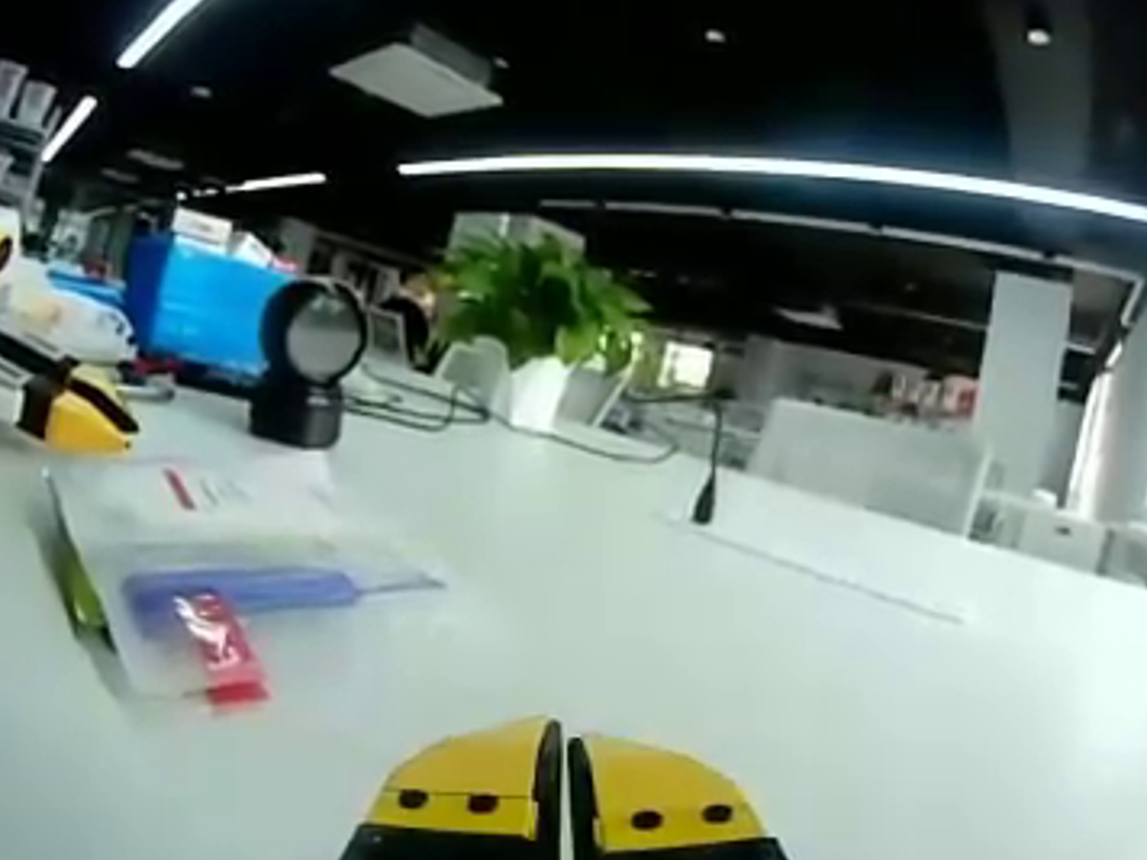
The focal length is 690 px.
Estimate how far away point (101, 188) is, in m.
4.872
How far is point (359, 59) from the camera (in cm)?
383.6
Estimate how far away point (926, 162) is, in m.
3.568
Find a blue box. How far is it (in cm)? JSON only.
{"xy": [191, 297], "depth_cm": 73.6}
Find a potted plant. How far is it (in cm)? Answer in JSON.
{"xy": [559, 314], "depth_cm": 103.0}
